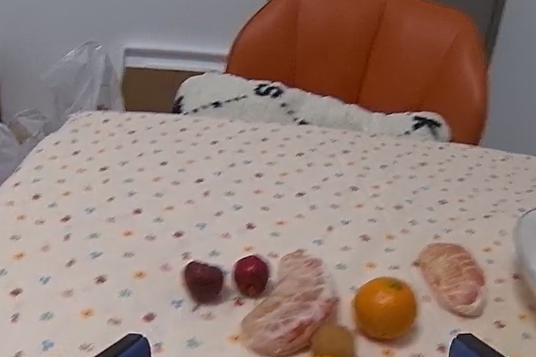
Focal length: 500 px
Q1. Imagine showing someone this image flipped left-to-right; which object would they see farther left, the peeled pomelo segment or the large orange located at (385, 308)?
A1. the large orange

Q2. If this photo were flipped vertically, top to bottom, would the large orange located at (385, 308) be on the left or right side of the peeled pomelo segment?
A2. right

